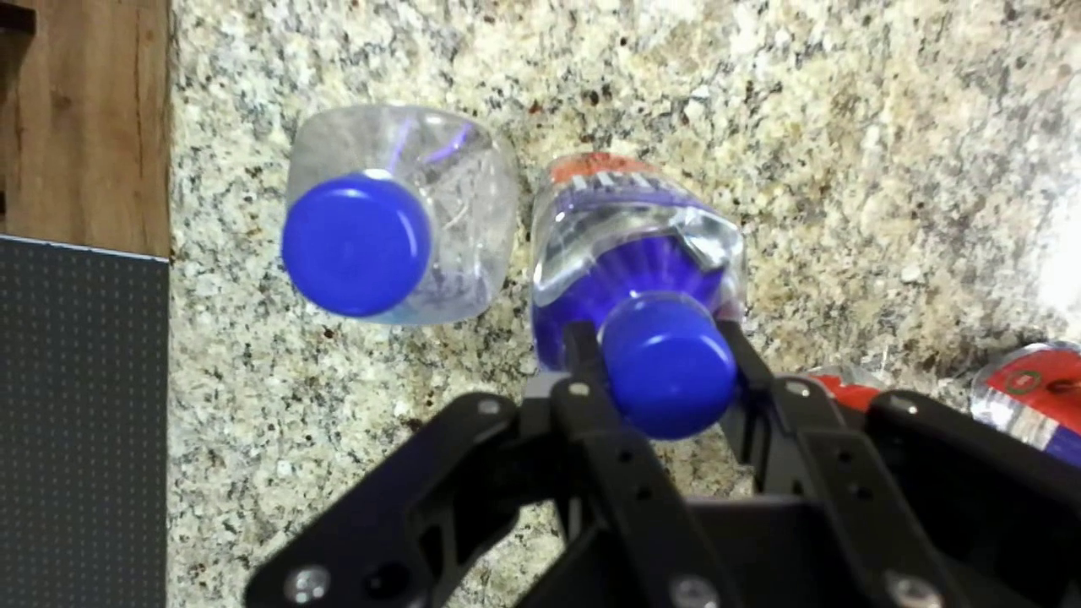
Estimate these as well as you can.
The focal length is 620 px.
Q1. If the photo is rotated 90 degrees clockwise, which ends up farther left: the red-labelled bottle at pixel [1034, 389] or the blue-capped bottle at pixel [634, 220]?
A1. The red-labelled bottle

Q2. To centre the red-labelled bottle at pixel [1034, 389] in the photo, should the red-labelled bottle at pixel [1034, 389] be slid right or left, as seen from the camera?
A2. Left

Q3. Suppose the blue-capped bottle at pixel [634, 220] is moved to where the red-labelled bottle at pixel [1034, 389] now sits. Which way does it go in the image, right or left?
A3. Right

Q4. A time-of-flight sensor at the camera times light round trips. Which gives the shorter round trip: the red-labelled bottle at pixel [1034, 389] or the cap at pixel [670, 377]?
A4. The cap

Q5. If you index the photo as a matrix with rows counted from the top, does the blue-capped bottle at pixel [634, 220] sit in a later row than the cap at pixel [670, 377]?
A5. No

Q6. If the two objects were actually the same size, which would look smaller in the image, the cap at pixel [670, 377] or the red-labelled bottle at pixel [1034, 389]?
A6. The red-labelled bottle

